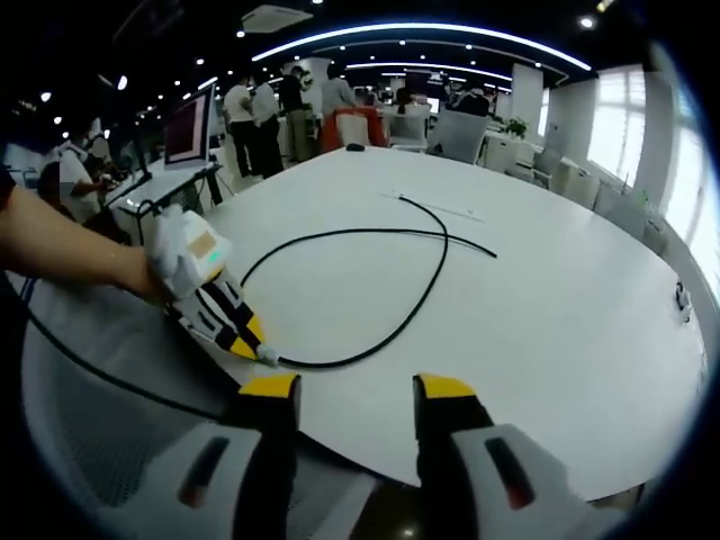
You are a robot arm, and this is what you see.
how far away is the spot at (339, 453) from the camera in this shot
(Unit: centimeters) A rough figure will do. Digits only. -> 19
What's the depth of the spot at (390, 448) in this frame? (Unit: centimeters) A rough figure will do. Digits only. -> 19
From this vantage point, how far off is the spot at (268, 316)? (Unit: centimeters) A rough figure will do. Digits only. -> 33
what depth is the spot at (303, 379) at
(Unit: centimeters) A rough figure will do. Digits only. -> 26
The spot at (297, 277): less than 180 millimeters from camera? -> no
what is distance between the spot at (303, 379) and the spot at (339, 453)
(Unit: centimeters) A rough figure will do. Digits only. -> 10
